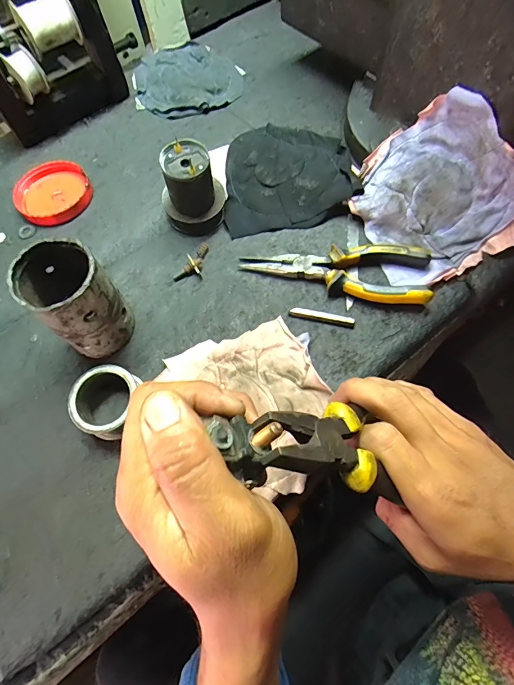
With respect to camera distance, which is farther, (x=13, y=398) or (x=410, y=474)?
(x=13, y=398)

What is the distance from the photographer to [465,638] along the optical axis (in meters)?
0.290

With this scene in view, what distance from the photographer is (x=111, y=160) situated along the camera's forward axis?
0.496 metres

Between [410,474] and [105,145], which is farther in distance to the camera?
[105,145]

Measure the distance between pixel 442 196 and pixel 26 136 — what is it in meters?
0.527

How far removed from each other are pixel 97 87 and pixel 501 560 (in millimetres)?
665

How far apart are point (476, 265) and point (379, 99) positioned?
0.754ft

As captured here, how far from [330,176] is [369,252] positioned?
11.8 cm

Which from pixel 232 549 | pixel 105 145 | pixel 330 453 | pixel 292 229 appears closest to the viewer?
pixel 232 549

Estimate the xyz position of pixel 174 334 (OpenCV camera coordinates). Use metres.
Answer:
(-0.087, -0.009, 0.389)

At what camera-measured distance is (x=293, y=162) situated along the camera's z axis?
0.457 metres

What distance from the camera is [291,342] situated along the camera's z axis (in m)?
0.368

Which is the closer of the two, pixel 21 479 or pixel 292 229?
pixel 21 479

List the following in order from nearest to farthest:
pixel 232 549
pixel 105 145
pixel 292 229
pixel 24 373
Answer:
1. pixel 232 549
2. pixel 24 373
3. pixel 292 229
4. pixel 105 145

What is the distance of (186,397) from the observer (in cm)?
17.2

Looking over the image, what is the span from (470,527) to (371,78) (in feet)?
1.618

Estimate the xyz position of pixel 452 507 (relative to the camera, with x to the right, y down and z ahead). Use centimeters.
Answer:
(10.8, 9.1, 20.6)

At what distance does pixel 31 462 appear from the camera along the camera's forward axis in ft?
1.139

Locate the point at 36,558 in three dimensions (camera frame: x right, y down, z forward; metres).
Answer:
(-0.186, 0.182, 0.314)

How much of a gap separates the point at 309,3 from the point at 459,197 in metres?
0.323

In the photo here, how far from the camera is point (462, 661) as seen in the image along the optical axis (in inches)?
10.51

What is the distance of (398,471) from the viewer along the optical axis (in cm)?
21.6

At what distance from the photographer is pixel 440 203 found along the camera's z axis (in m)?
0.391
